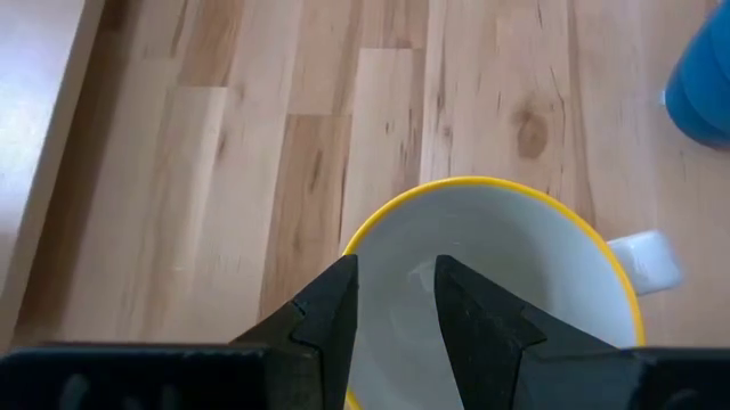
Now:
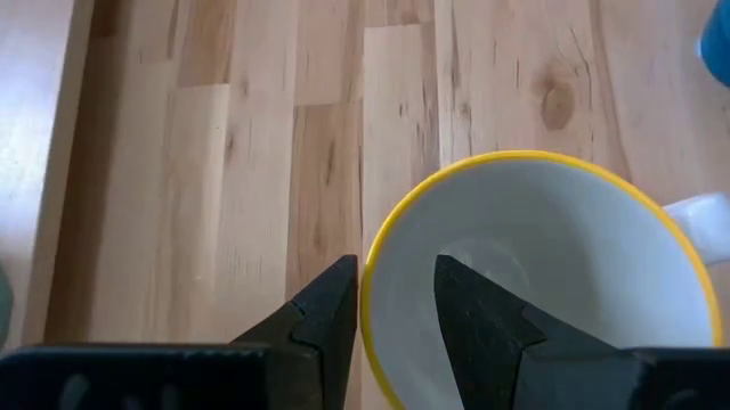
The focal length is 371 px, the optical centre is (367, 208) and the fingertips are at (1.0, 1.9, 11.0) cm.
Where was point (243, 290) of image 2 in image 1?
[220, 289]
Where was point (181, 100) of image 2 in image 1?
[179, 99]
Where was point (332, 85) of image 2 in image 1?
[325, 99]
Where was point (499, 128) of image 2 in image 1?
[476, 152]
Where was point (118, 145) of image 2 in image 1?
[113, 135]
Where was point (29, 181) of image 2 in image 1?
[23, 162]
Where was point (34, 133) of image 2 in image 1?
[33, 118]
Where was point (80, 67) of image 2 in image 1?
[85, 58]
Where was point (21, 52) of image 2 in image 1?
[23, 41]
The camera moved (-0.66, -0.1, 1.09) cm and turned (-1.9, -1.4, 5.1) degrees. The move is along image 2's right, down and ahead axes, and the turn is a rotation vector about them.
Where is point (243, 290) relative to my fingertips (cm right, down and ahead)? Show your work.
Match in image 1: (220, 289)
Lens distortion: small
Corrected for the turn = (220, 289) rotated by (1.9, 1.4, -5.1) degrees = (238, 288)
Parallax in x = 238 - 243 = -5 px, too small to triangulate
Depth ≈ 21.3 cm
Right of the camera = (x - centre x) * depth / focal length = (243 - 367) * 21.3 / 371 = -7.1 cm
Down from the camera = (y - centre y) * depth / focal length = (290 - 208) * 21.3 / 371 = 4.7 cm
From the fingertips = (right, down, depth) - fingertips = (-7.1, 4.7, 21.3) - (1.0, 1.9, 11.0) = (-8.1, 2.8, 10.3) cm
Would the fingertips close on that exact spot? no
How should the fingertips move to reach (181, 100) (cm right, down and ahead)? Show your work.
Match in image 1: (179, 99)
Lens distortion: small
Corrected for the turn = (179, 99) rotated by (1.9, 1.4, -5.1) degrees = (179, 104)
Parallax in y = 104 - 100 = 4 px, too small to triangulate
Depth ≈ 24.2 cm
Right of the camera = (x - centre x) * depth / focal length = (181 - 367) * 24.2 / 371 = -12.1 cm
Down from the camera = (y - centre y) * depth / focal length = (100 - 208) * 24.2 / 371 = -7.0 cm
From the fingertips = (right, down, depth) - fingertips = (-12.1, -7.0, 24.2) - (1.0, 1.9, 11.0) = (-13.1, -8.9, 13.2) cm
Would the fingertips close on that exact spot? no
